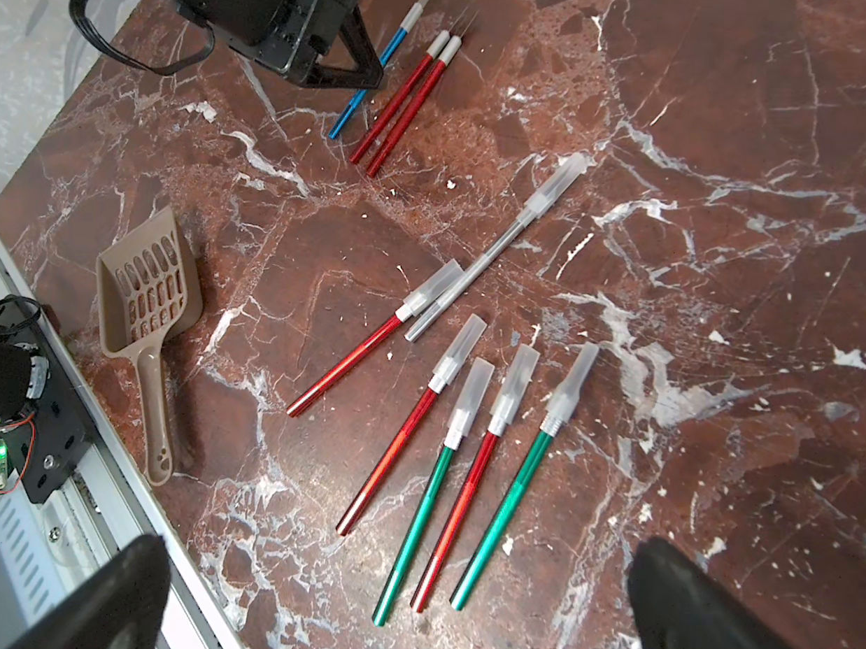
lateral and vertical fingertip move to the blue handle @ (399, 37): Right by 0.0 centimetres, then up by 8.6 centimetres.
the blue handle @ (399, 37) along-axis offset from fingertips: 35.2 centimetres.
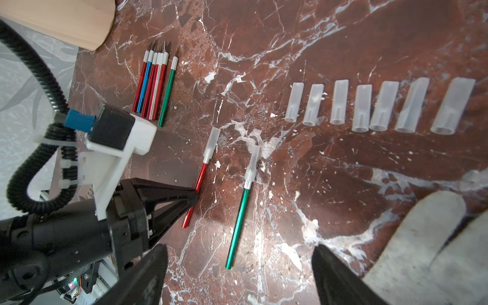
lateral and vertical fingertip move to the translucent protective cap @ (382, 115): Right by 12.3 centimetres, then up by 5.0 centimetres.
the translucent protective cap @ (382, 115) along-axis offset from fingertips: 8.5 centimetres.
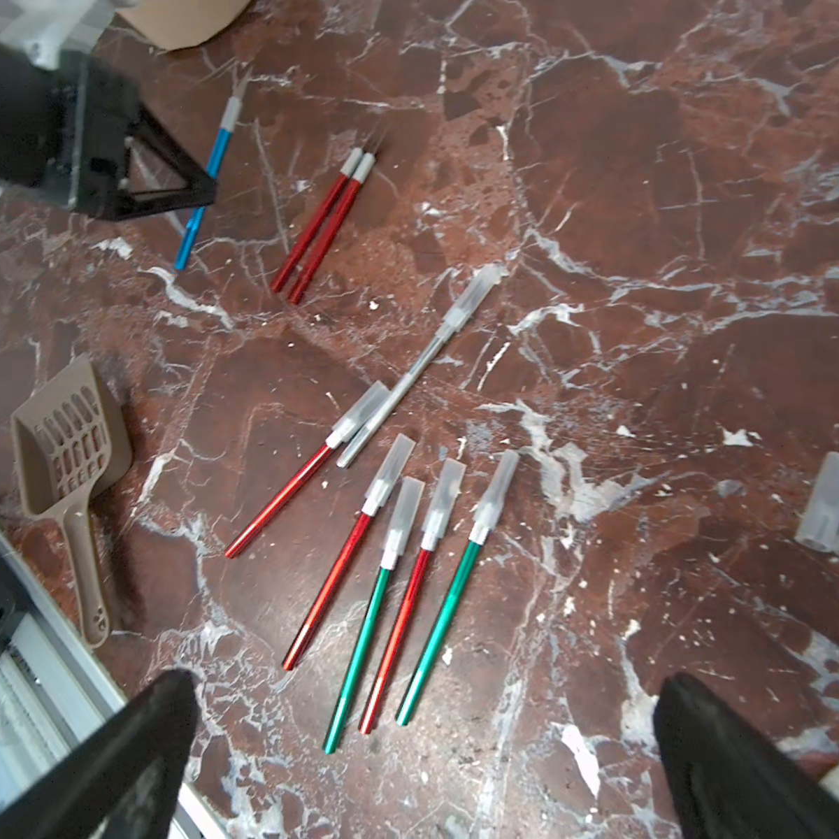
the cap @ (490, 505) along-axis offset from fingertips: 14.2 centimetres.
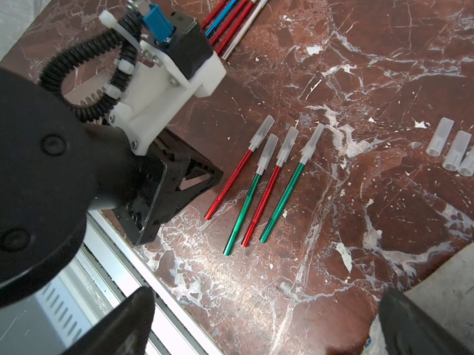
the translucent protective cap @ (269, 122) along-axis offset from fingertips: 21.7 centimetres.
